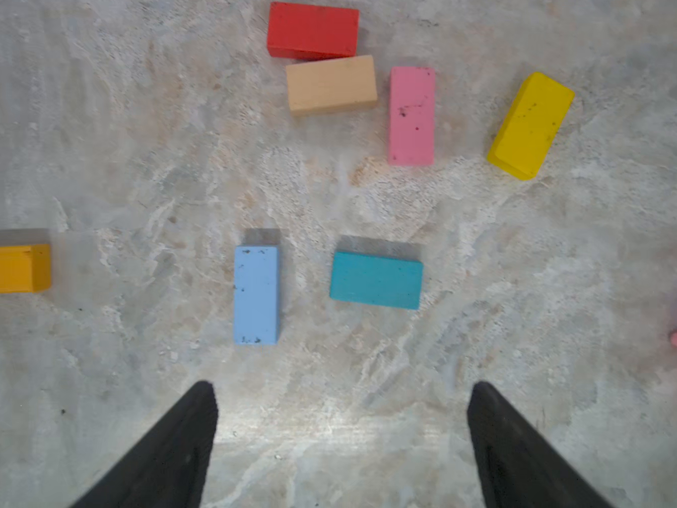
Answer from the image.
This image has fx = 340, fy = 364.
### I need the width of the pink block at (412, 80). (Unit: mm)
30

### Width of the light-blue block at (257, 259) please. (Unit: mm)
30

